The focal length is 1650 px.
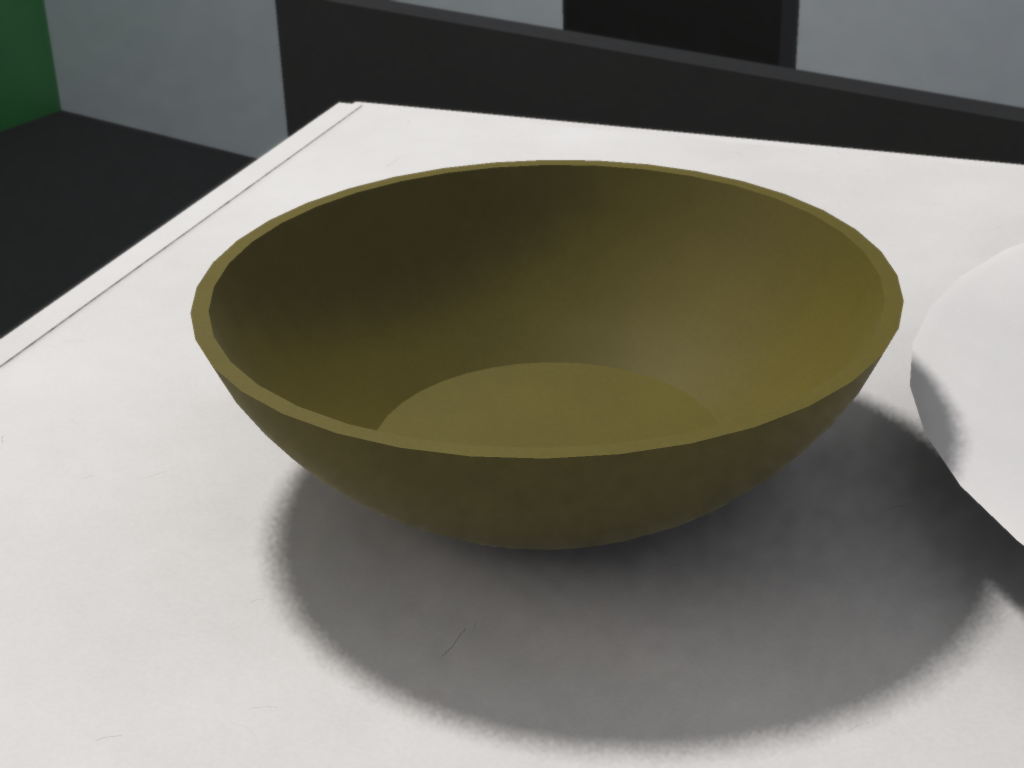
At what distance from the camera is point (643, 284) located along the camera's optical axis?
1.076 ft

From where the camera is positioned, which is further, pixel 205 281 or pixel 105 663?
pixel 205 281

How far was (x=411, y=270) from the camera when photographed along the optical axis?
0.327 m

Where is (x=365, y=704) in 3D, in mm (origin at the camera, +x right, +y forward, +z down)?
(-21, 240, 47)

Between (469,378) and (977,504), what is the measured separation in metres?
0.098

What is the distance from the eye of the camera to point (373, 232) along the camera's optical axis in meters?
0.324

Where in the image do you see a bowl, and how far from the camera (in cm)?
(547,343), 32.8 cm

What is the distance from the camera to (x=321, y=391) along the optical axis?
0.301 m

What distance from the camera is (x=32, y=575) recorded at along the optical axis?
0.272m

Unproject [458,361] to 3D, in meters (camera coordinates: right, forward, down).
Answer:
(-0.010, 0.324, -0.004)

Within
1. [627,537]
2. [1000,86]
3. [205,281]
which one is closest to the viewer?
[627,537]

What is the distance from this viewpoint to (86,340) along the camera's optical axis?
13.77 inches

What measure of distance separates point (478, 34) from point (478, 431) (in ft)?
2.215

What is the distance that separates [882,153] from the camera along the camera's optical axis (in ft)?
1.435

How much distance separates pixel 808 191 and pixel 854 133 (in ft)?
1.417

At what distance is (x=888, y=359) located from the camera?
33.2 cm

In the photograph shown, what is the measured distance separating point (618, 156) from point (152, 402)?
166 millimetres

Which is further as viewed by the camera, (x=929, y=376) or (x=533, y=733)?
(x=929, y=376)
